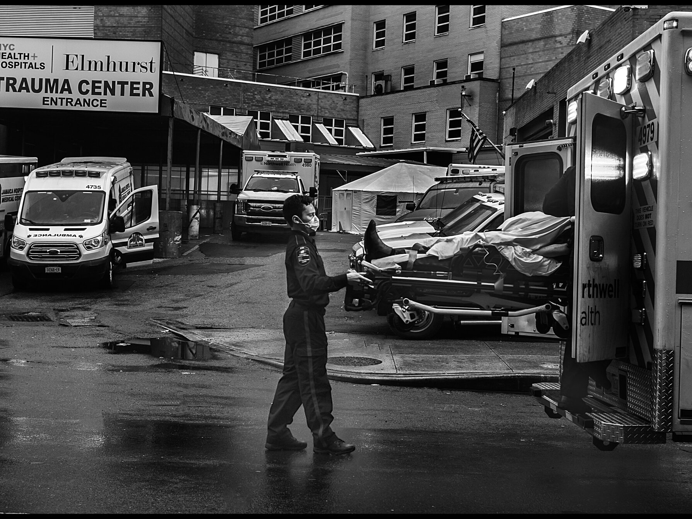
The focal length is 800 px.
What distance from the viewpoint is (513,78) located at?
43.3 meters

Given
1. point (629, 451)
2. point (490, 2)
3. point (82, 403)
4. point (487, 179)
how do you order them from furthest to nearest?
1. point (487, 179)
2. point (490, 2)
3. point (82, 403)
4. point (629, 451)

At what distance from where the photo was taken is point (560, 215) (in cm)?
655

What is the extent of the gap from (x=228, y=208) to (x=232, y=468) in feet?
92.1

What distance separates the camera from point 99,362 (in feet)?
33.6

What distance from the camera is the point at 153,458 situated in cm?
595

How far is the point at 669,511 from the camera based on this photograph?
4.93m

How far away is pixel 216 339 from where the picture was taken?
40.3 feet

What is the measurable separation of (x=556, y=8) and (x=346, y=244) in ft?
76.2

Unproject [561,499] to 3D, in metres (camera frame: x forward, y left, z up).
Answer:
(5.11, -1.38, -1.54)

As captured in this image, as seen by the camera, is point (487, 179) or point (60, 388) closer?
point (60, 388)

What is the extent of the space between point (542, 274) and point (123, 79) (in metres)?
17.9

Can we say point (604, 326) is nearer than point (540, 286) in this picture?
Yes

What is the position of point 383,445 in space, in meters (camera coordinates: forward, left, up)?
(6.49, -0.31, -1.51)

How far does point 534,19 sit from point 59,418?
4098cm

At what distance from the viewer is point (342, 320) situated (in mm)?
14003

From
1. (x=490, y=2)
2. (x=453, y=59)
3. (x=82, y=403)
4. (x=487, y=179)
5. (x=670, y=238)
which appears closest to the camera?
(x=670, y=238)

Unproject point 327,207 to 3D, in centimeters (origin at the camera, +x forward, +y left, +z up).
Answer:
(4061, 96, 266)

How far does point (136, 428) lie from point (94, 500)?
6.26 ft

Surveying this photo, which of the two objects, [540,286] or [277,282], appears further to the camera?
[277,282]

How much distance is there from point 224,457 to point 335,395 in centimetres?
269

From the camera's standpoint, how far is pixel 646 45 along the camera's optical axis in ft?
17.8

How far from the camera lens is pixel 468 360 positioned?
33.8 feet
